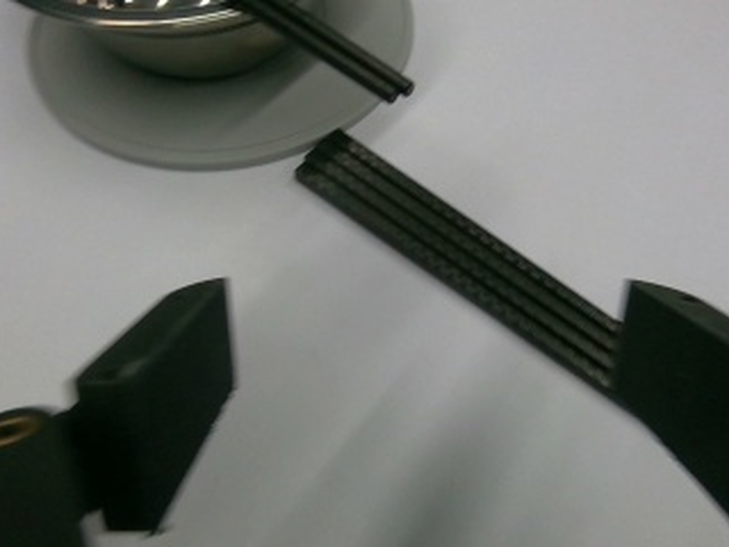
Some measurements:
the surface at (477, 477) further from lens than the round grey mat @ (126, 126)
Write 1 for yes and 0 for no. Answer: 0
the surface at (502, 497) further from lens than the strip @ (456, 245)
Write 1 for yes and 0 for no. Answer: 0
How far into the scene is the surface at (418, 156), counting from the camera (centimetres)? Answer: approx. 18.3 cm
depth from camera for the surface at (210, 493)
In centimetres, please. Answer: approx. 13.5 cm
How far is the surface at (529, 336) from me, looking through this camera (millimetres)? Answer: approx. 150 mm
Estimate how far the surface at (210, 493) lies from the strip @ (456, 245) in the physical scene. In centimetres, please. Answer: approx. 10.4 cm
